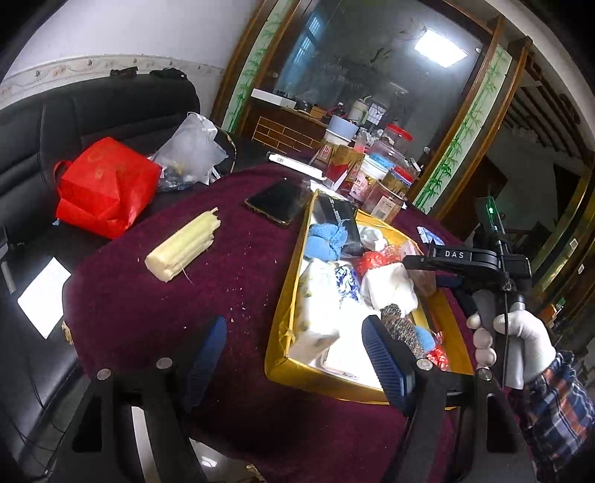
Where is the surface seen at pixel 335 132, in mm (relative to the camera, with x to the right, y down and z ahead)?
(100, -299, 487)

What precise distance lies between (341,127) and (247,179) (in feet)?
0.919

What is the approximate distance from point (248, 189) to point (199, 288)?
0.214 meters

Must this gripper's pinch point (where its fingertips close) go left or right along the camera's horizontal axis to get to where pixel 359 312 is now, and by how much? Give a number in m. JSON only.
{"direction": "right", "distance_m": 0.059}

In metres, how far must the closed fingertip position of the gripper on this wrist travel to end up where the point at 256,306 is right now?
0.080

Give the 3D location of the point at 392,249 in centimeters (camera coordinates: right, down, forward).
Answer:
(13.7, -0.9, 29.9)

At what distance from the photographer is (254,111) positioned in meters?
1.266

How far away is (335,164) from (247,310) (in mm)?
420

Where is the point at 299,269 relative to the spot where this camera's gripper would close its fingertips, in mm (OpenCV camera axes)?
(5, -24, 59)

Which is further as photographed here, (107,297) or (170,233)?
(170,233)

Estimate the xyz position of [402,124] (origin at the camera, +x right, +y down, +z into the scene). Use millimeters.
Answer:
(707, -857, 1186)

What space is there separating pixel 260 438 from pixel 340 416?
0.066 metres

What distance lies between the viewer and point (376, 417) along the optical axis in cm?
15.2

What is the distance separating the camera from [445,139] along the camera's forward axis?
1.031 m

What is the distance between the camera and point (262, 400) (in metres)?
0.137

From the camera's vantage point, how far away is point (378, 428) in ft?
0.467

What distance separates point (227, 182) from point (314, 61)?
1480 millimetres

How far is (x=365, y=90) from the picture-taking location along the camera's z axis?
115.2 cm

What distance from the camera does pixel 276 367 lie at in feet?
0.439

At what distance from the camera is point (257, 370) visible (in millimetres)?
154

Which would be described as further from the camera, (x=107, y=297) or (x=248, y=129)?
(x=248, y=129)

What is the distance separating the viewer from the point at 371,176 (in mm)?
513

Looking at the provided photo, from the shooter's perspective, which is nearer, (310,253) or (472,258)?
(472,258)

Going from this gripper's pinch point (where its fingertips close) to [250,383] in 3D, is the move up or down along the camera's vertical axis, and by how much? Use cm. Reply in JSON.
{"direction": "down", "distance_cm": 5.7}

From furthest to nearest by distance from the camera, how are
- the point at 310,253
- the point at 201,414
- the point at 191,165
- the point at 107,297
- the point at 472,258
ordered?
the point at 191,165 > the point at 310,253 > the point at 472,258 > the point at 107,297 > the point at 201,414

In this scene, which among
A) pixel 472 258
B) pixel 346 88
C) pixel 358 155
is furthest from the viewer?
pixel 346 88

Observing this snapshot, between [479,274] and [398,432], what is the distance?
6.96 inches
